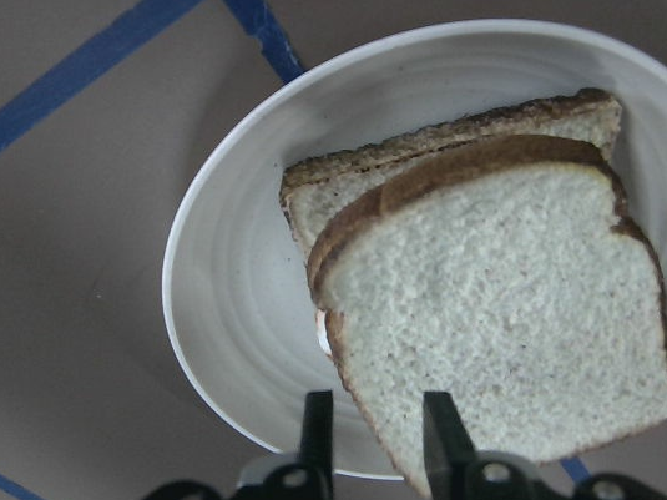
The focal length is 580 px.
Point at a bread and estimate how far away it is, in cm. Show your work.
Location: (491, 277)
Opposite edges: (335, 361), (655, 254)
Size in pixels = sqrt((655 - 335)^2 + (361 - 254)^2) = 337 px
Real size ≈ 10.1 cm
Depth = focal length * real size / size in pixels = 580 * 10.1 / 337 = 17.4 cm
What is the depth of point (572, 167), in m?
0.15
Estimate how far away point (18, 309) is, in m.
0.23
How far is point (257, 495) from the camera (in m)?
0.11
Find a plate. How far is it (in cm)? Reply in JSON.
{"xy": [237, 299], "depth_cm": 21.8}
